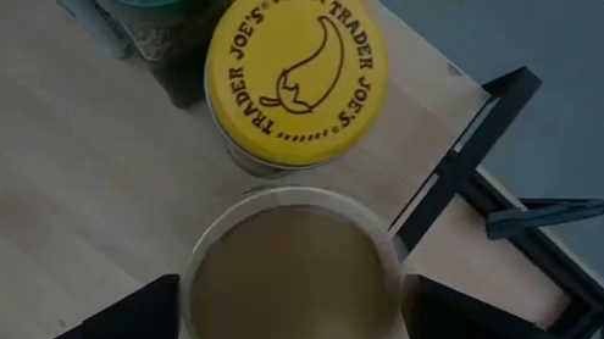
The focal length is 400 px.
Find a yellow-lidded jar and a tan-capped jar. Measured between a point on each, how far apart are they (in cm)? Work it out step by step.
Yellow-lidded jar: pixel (295, 74), depth ≈ 10.3 cm
Tan-capped jar: pixel (291, 287), depth ≈ 10.9 cm
Gap in the image plane ≈ 5.6 cm
Depth gap = 10.9 - 10.3 = 0.6 cm
Total distance = √(gap in the image plane² + depth gap²) = √(5.6² + 0.6²) = 5.6 cm
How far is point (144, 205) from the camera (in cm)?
21.0
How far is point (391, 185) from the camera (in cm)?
21.3
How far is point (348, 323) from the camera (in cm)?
10.9
